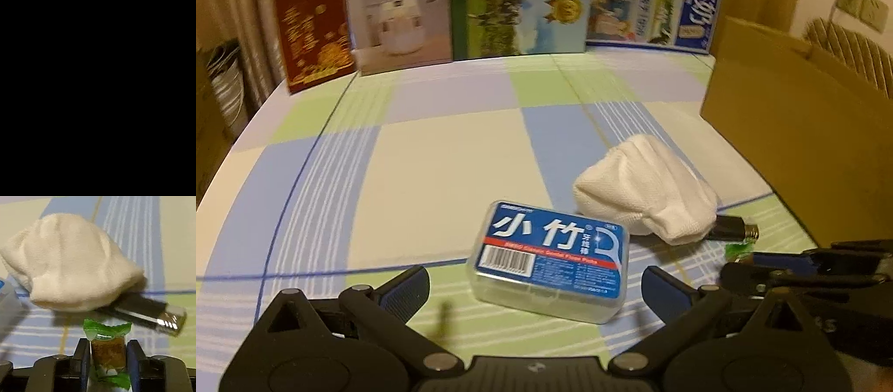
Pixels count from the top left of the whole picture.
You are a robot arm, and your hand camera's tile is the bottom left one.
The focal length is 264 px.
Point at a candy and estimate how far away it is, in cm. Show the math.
Position in the image: (107, 349)
Opposite edges: (105, 382), (107, 325)
Size in pixels = √((107 - 105)² + (382 - 325)²) = 57 px
Real size ≈ 3.3 cm
Depth = focal length × real size / size in pixels = 264 × 3.3 / 57 = 15.3 cm
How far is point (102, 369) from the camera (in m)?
0.140
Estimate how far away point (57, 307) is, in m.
0.180
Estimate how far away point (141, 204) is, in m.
0.309
